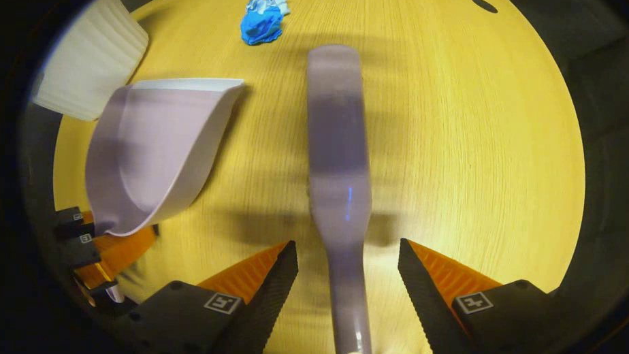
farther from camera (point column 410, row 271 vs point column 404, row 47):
Point column 404, row 47
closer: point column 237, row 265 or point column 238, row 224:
Point column 237, row 265
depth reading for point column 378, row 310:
0.134 m
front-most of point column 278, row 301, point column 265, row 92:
Point column 278, row 301
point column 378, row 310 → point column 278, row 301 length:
0.084 m
